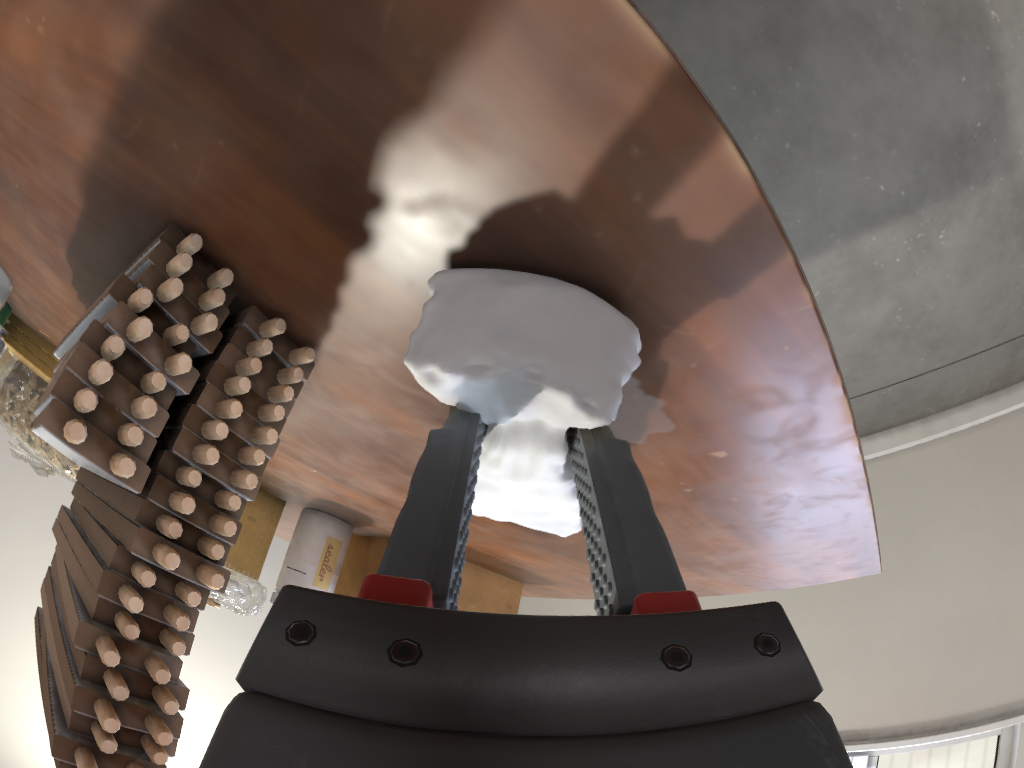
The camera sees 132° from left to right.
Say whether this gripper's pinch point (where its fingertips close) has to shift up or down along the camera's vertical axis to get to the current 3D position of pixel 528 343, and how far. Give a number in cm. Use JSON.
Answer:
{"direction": "up", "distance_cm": 2.0}

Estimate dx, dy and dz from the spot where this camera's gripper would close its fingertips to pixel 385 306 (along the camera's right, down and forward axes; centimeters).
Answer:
(-5.7, -4.0, 0.4)

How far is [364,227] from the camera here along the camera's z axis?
0.456ft

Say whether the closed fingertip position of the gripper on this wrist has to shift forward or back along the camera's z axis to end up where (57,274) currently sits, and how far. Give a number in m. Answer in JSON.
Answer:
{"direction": "forward", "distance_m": 0.031}

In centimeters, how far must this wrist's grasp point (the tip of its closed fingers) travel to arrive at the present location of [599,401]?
5.0

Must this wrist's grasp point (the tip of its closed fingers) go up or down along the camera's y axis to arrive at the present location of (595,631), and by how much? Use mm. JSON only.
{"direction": "down", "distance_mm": 26}

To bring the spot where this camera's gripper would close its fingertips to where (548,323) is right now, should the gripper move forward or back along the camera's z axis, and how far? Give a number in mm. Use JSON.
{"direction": "back", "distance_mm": 41}

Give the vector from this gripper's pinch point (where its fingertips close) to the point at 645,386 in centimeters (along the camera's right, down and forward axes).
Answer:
(5.1, -0.8, 1.4)

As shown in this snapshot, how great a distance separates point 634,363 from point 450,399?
58 mm

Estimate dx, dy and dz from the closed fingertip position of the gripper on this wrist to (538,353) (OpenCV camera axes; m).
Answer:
(0.002, -0.017, -0.048)

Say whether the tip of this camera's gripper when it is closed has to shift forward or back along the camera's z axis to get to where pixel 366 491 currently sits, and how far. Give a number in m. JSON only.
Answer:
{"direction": "forward", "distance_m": 0.232}

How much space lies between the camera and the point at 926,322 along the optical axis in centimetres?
90.7

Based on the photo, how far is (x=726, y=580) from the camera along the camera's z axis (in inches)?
18.11

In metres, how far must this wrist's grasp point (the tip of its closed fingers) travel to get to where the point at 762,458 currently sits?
0.141

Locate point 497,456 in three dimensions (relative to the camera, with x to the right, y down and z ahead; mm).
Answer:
(-5, 26, 158)

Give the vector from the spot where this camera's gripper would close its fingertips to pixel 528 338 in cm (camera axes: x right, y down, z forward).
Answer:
(-0.1, -2.1, -4.5)

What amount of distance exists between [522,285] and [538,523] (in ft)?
0.411

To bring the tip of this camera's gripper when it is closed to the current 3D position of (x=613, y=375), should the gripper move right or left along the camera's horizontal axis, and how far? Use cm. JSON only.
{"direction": "right", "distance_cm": 2.4}

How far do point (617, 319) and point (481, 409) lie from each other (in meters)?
0.052

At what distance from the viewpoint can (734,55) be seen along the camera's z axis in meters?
0.584
